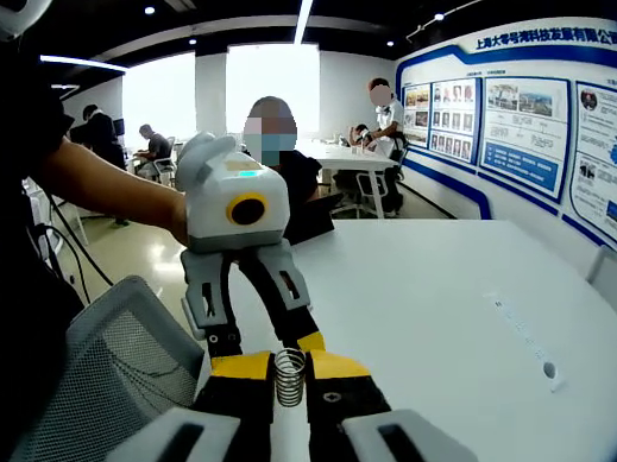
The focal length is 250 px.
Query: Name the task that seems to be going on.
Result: Handling a metal spring with grippers
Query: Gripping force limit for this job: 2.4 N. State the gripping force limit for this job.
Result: The gripping force limit is 2.4 N.
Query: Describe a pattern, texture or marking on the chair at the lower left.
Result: The grey chair has a fine mesh texture.
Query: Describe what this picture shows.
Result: A gripper with black and yellow jaws holds a small metal coil spring near another hand-held gripper, beside a white table in an office with several people and posters on the wall.
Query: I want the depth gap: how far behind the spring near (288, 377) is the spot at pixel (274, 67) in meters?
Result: 3.69
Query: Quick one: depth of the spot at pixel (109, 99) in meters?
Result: 3.48
